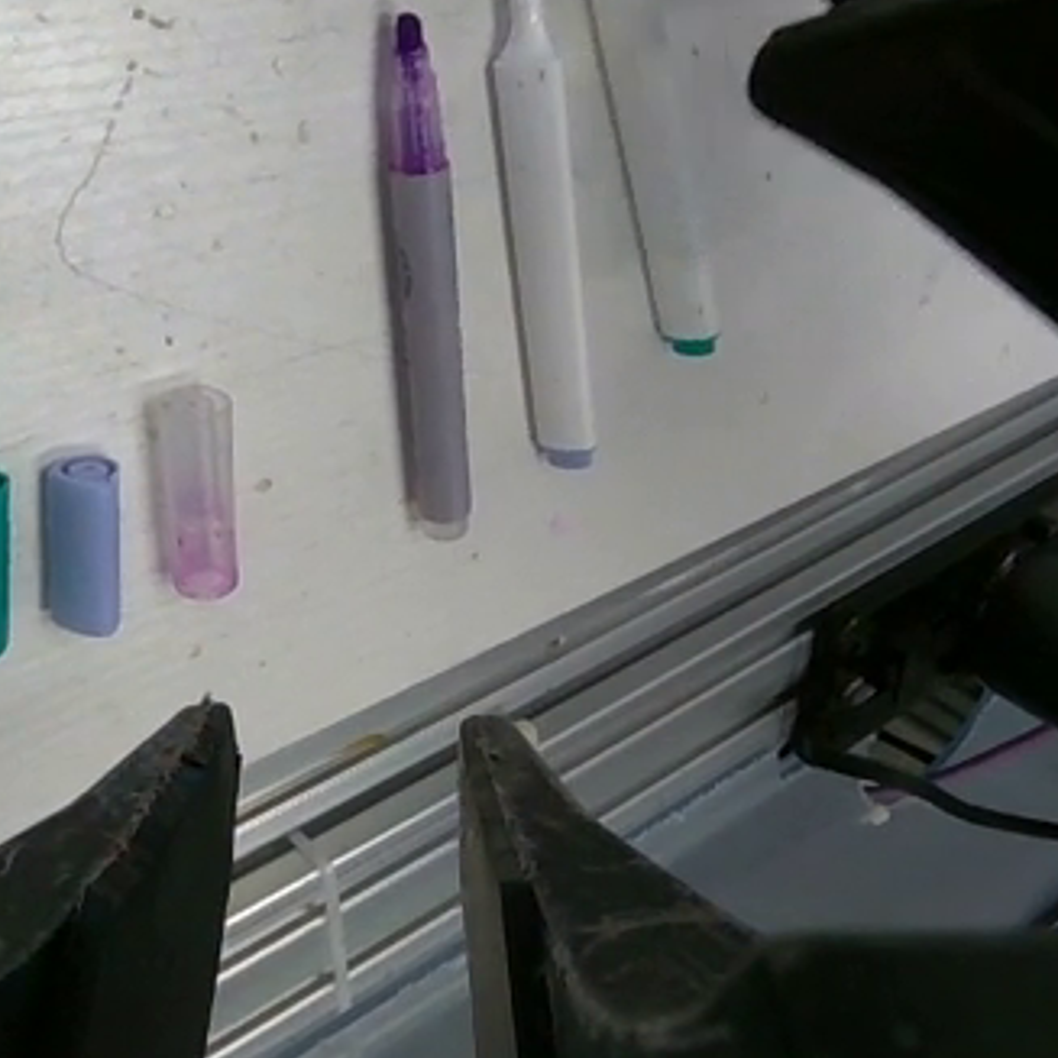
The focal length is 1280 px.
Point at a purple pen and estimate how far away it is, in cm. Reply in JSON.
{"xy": [425, 221], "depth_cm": 22.6}
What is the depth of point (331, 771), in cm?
30.8
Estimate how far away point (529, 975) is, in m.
0.09
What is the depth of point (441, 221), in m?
0.23
